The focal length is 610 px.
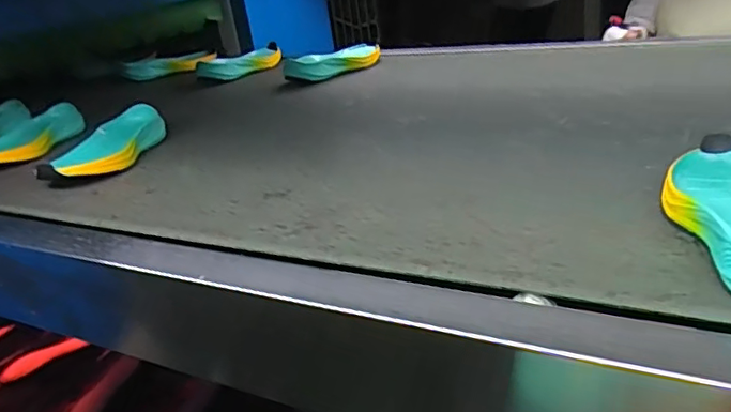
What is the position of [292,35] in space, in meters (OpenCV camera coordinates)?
(-0.176, -0.412, 1.492)

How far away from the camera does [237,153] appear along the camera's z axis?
710 millimetres

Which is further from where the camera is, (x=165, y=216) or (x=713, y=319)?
(x=165, y=216)

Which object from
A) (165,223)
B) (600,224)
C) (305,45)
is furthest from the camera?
(305,45)

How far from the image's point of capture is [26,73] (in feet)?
3.554

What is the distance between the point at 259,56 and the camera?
121.2 cm

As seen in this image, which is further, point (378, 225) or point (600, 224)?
point (378, 225)

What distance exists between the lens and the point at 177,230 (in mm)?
536

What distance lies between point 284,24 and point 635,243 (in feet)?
3.918

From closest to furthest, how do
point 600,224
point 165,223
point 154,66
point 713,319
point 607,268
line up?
point 713,319 < point 607,268 < point 600,224 < point 165,223 < point 154,66

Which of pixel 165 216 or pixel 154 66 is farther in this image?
pixel 154 66

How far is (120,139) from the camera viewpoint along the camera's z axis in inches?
30.08

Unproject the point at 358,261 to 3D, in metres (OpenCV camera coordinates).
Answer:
(-0.005, 0.040, 0.445)

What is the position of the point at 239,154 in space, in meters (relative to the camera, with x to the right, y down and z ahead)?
(-0.145, -0.059, 0.708)

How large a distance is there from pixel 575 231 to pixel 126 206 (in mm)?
420

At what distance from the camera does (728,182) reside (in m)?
0.449

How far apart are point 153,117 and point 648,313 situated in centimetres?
67.3

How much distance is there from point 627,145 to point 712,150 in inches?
3.90

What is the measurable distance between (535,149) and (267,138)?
1.070ft

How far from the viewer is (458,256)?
426 millimetres

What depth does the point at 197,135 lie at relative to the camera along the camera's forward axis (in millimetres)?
825

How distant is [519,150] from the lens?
60.8 centimetres

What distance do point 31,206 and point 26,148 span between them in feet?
0.752
